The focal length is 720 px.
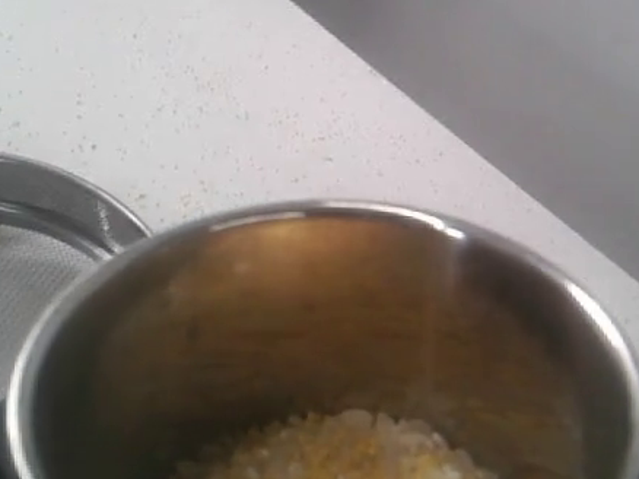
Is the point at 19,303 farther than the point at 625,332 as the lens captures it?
No

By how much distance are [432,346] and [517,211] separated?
45.5cm

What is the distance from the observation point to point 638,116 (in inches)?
36.95

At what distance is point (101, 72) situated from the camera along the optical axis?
541 millimetres

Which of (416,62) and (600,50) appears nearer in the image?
(600,50)

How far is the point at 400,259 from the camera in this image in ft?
0.373

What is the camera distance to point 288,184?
50.7 centimetres

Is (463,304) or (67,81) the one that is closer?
(463,304)

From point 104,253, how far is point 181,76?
207 millimetres

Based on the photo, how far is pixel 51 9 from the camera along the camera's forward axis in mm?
579

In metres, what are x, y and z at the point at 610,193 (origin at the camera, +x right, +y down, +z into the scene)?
(0.412, -0.065, 1.016)

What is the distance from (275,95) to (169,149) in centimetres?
11.4

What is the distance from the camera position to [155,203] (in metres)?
0.464

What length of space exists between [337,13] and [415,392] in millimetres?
1168

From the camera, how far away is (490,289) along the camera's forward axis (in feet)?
0.353

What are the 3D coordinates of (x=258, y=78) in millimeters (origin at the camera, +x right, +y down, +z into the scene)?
(-50, -132, 587)

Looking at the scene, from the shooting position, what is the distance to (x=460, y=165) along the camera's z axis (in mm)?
573

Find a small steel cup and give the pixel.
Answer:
(331, 400)
